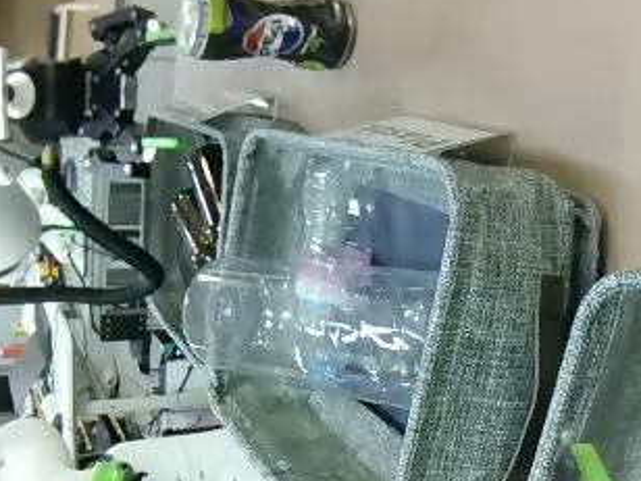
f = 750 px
Input: Say which is nearer to the lens: the surface at (161, 169) or the surface at (458, 240).
Output: surface at (458, 240)
Input: checking depth order, the surface at (423, 446) or the surface at (359, 442) nearer the camera?
Output: surface at (423, 446)
Input: What is the direct line distance between the surface at (394, 436) and the surface at (458, 240)? [m]
Output: 0.232
Input: Estimate how far from the lens the surface at (5, 196) is. [m]
Output: 0.704
